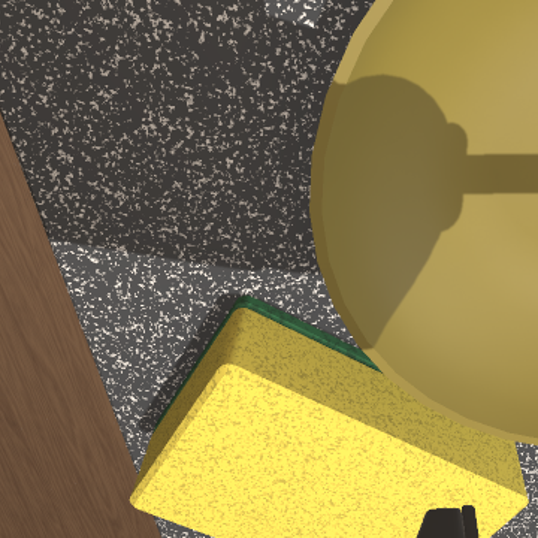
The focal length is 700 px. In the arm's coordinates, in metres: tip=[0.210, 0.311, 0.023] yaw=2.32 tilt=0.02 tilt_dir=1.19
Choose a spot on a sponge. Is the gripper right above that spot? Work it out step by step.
Sponge: pixel (313, 443)
Spot straight below the gripper: (444, 192)
Offset right in the image ≈ -0.040 m
Offset up in the image ≈ -0.069 m
Image right, in the arm's axes = (cos(yaw), sin(yaw)) = (cos(2.32), sin(2.32)) = (-0.681, 0.732)
Image up, in the arm's axes = (-sin(yaw), cos(yaw)) = (-0.732, -0.681)
Move = offset right · image right + offset up · image up = -0.040 · (-0.681, 0.732) + (-0.069) · (-0.732, -0.681) = (0.078, 0.018) m
Goal = tip + move = (0.210, 0.311) + (0.078, 0.018) = (0.288, 0.329) m
Length of the move = √(0.078² + 0.018²) = 0.080 m
Lined up (within 0.02 m)? 0.080 ≥ 0.02, so no
